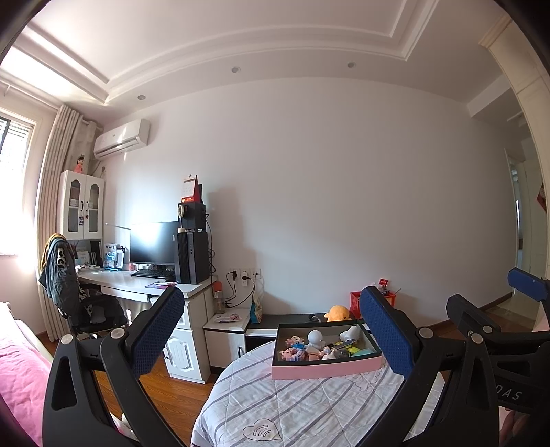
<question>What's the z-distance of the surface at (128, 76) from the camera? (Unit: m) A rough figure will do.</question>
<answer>Around 1.39 m.</answer>
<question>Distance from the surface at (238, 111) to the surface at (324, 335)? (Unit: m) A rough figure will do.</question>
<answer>Straight line: 1.94 m.</answer>
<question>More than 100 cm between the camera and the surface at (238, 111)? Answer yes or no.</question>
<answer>yes</answer>
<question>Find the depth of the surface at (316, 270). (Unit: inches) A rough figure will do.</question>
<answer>65 in or so.</answer>
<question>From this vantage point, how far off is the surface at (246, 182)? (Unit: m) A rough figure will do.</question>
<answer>The depth is 1.75 m.</answer>
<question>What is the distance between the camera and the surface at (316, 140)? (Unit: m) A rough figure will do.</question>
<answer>Estimated at 1.72 m.</answer>
